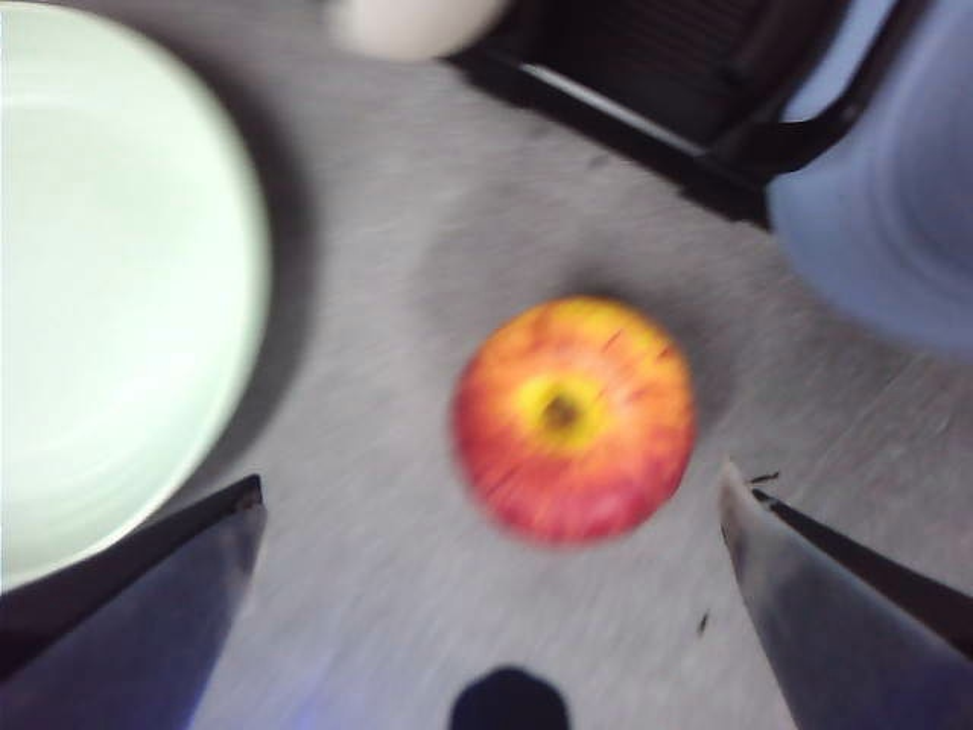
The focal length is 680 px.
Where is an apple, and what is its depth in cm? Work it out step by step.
Position in the image: (575, 422)
Opposite edges: (563, 301), (583, 542)
Size in pixels = √((583 − 563)² + (542 − 301)²) = 242 px
Real size ≈ 6.6 cm
Distance from the camera = focal length × real size ÷ size in pixels = 680 × 6.6 ÷ 242 = 18.5 cm
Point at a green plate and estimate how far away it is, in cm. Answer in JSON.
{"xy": [137, 262], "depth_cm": 24.9}
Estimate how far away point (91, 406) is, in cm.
24.5
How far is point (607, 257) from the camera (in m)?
0.248
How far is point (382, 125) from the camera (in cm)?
25.5
